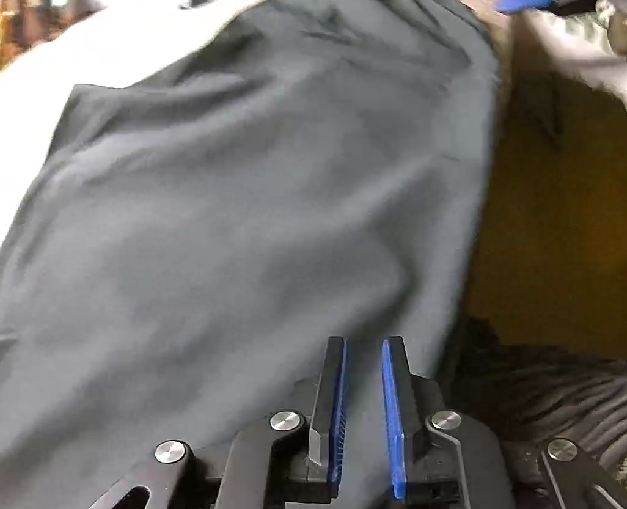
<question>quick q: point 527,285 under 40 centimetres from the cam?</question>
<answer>no</answer>
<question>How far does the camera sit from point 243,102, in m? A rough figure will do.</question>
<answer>Estimated at 0.23 metres.</answer>
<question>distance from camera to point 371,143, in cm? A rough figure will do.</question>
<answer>It's roughly 21 centimetres from the lens.</answer>
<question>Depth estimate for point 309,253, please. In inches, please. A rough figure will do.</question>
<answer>Point 309,253 sits about 7 inches away.</answer>
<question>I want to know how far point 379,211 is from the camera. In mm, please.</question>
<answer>That's 176 millimetres.</answer>
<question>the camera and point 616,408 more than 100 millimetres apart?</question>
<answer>yes</answer>
